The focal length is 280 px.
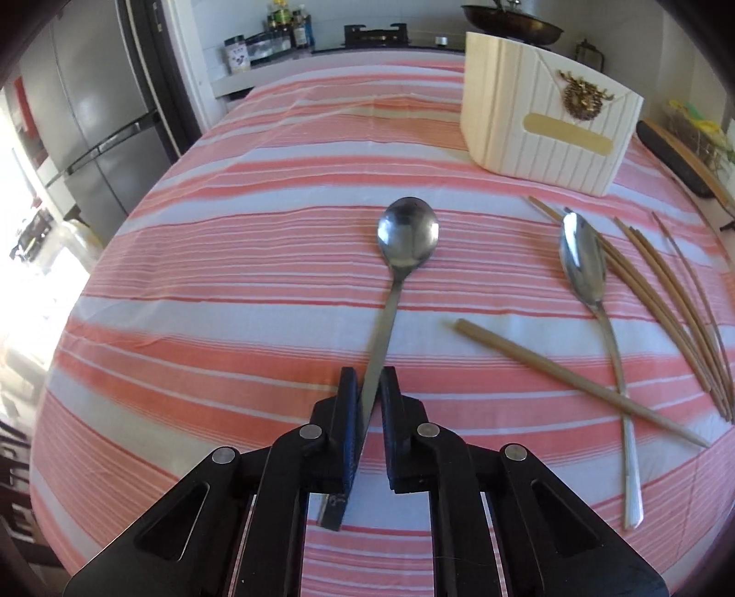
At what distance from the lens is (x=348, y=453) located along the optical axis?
0.07 metres

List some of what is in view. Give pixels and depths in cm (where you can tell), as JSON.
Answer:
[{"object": "white ribbed organizer box", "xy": [545, 119], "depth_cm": 15.6}, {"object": "fridge", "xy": [92, 115]}, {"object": "steel spoon", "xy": [405, 229], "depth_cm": 16.0}]

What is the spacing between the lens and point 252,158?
25.4cm

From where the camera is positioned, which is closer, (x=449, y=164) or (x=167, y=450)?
(x=167, y=450)

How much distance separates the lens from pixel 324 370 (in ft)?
0.43

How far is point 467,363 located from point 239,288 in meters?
0.14

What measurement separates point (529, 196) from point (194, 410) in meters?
0.28

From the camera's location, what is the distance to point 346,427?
79mm

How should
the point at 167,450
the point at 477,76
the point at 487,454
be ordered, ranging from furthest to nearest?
the point at 477,76
the point at 167,450
the point at 487,454

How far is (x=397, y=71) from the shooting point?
422 millimetres

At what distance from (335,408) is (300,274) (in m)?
0.10

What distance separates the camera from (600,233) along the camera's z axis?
16.6cm

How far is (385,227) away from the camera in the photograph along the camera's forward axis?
16.5 cm

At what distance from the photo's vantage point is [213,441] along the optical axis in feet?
0.37

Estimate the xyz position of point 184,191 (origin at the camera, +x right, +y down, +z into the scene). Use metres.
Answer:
(-0.193, -0.121, 0.242)

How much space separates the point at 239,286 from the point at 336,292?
0.06 metres

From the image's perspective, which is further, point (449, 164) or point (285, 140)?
point (285, 140)

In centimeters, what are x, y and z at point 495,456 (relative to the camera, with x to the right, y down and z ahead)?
(3.7, 4.4, 6.7)
